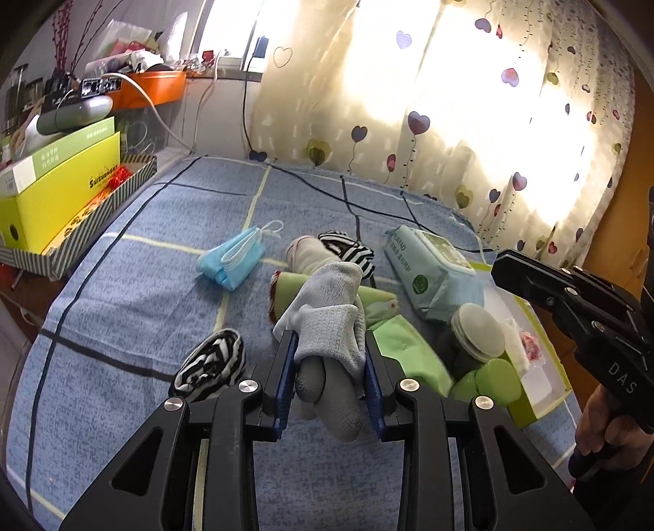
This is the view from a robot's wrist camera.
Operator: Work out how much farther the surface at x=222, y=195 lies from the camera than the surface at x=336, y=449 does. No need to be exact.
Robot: about 8 in
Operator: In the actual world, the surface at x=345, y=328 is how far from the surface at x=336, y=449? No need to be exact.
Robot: about 5 in
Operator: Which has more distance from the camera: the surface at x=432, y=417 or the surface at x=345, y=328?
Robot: the surface at x=345, y=328
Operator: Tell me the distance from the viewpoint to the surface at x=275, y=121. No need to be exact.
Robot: about 19 in
